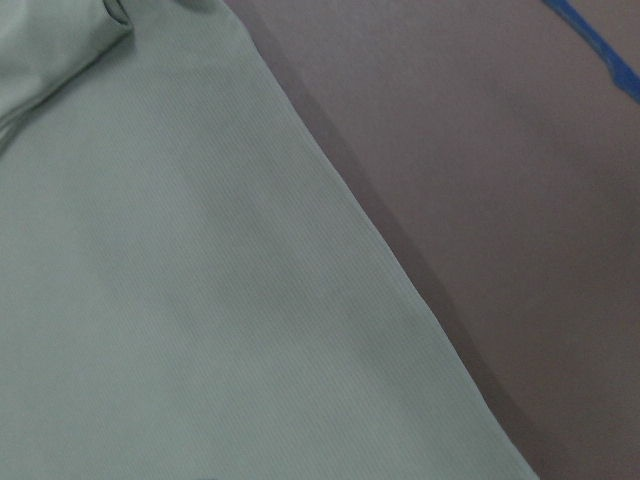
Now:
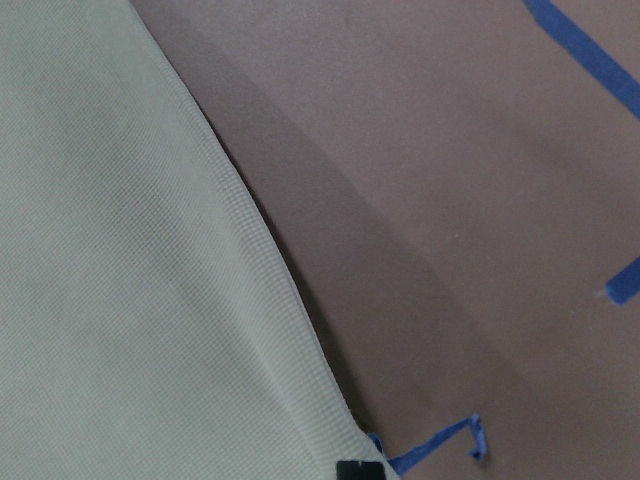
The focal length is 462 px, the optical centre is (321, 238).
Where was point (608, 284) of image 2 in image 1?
out of view
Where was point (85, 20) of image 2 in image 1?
[227, 87]
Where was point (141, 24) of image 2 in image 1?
[280, 97]
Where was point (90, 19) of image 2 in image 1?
[231, 87]
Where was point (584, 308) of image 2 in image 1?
out of view
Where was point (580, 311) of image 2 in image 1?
out of view
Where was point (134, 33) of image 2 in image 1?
[273, 104]
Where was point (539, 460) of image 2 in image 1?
out of view
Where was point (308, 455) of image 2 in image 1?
out of view
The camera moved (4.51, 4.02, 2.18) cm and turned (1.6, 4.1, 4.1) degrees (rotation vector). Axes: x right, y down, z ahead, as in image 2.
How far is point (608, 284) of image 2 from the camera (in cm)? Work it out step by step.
In image 1: out of view, so can't triangulate
Depth by eye ≈ 18.0 cm
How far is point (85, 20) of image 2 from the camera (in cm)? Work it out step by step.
In image 1: (227, 87)
Lens distortion: small
Without the rotation = (227, 87) rotated by (-1.6, -4.1, -4.1) degrees = (183, 107)
Parallax in x = 183 - 85 = 98 px
Pixels from centre = 183 - 321 = -138 px
Depth = (focal length · move right - pixels from centre · move ahead) / parallax = (462 · 4.51 - (-138) · 2.18) / 98 = (2083.62 - (-300.84)) / 98 = 2384.46 / 98 = 24.3 cm
